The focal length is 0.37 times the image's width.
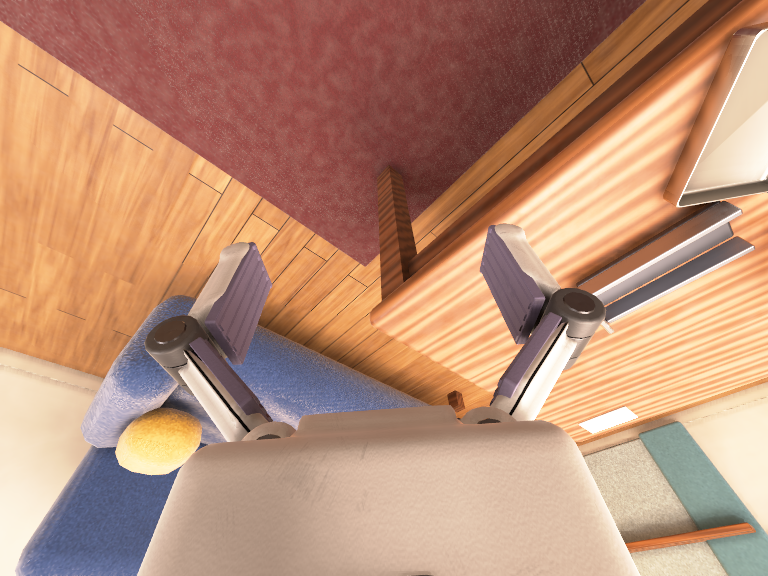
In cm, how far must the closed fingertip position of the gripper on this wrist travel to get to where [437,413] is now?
8.5

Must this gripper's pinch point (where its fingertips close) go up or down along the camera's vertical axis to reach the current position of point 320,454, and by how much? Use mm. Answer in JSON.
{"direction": "down", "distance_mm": 43}

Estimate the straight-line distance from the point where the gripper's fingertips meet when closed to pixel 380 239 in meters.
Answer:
0.745

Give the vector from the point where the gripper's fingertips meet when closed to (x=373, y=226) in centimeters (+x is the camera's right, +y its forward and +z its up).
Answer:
(-4.2, 122.9, 25.9)

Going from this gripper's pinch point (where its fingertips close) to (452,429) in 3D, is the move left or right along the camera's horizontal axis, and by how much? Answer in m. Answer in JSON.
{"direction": "right", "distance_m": 0.017}

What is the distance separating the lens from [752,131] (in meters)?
0.398

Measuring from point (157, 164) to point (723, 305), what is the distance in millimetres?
1725

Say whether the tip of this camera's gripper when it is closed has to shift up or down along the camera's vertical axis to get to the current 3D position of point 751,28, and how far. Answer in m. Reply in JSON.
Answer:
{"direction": "up", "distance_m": 0.256}

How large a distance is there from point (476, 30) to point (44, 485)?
9.515 feet

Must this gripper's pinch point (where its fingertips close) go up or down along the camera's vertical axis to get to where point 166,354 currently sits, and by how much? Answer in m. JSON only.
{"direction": "down", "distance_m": 0.033}

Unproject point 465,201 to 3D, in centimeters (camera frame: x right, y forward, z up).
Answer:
(34.9, 131.3, 37.0)

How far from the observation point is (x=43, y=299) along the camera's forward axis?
5.249 ft

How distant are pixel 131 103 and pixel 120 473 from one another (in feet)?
4.728

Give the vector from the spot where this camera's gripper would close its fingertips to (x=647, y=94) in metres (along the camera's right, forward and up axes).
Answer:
(0.331, 0.245, 0.226)

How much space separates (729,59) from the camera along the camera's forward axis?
1.113 ft

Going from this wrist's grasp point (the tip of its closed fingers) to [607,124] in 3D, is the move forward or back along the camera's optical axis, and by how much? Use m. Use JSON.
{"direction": "forward", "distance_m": 0.269}

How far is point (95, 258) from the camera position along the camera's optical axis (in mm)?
1444

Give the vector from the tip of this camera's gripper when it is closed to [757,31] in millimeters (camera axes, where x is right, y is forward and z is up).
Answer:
(385, 177, 247)

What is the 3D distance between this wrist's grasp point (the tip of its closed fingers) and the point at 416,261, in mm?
577

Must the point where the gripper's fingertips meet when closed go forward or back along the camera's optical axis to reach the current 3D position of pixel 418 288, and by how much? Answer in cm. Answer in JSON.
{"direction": "forward", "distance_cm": 43.2}
